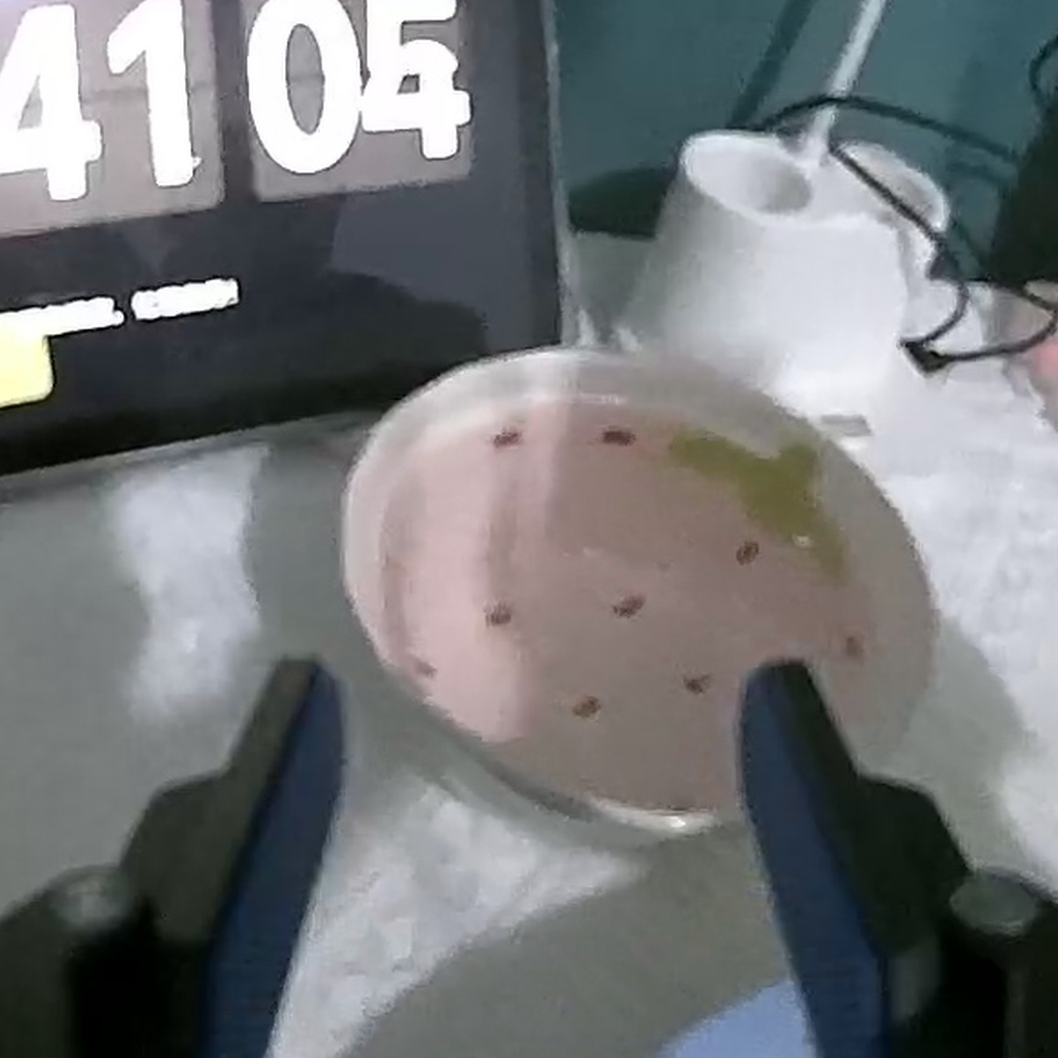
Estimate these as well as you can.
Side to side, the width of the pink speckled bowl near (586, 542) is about 11.4 cm.
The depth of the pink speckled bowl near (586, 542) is 26.8 cm.
